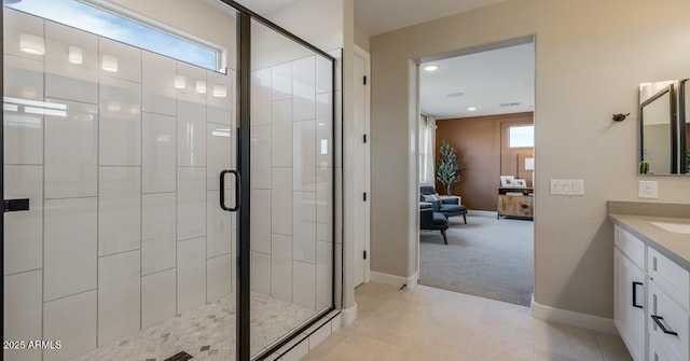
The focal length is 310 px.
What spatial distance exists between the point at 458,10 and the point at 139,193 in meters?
2.98

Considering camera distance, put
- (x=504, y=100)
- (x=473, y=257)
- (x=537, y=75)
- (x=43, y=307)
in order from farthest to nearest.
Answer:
(x=504, y=100)
(x=473, y=257)
(x=537, y=75)
(x=43, y=307)

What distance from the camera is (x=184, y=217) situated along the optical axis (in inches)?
97.1

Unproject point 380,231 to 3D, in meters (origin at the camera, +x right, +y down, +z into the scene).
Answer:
(0.37, 0.53, 3.23)

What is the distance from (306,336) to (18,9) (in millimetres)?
2501

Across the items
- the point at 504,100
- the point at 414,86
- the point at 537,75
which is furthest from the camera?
the point at 504,100

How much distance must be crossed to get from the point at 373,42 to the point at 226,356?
10.0 ft

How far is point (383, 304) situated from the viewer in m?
2.71

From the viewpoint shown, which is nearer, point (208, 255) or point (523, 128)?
point (208, 255)

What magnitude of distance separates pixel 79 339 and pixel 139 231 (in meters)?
0.71

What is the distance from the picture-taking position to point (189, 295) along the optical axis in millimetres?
2482

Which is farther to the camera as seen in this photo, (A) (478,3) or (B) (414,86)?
(B) (414,86)

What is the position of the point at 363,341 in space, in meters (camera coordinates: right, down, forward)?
(0.13, 1.11, 2.13)

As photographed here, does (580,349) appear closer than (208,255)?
Yes

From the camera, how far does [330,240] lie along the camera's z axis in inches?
94.9

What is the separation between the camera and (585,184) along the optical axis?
7.52 ft

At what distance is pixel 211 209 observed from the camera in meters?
2.62

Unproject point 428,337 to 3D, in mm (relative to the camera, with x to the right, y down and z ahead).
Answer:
(584, 1101, 2156)

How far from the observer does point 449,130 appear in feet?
27.5

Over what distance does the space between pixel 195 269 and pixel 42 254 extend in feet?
3.19

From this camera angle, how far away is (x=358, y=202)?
3121 mm

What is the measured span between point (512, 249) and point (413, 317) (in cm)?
285

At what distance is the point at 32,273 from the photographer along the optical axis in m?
1.72
